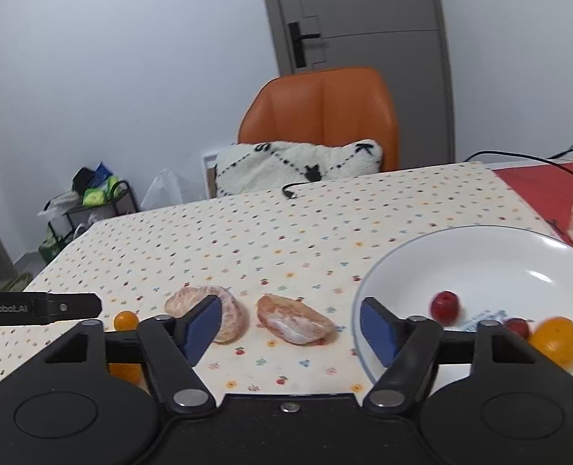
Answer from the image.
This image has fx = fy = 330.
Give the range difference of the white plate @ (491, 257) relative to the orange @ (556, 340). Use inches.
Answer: 4.1 inches.
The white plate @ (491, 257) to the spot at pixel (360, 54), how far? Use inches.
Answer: 59.4 inches.
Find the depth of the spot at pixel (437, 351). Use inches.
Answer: 3.0 inches.
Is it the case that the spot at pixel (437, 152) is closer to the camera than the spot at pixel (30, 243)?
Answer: Yes.
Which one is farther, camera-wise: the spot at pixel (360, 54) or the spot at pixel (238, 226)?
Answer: The spot at pixel (360, 54).
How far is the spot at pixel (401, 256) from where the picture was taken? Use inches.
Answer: 10.2 inches.
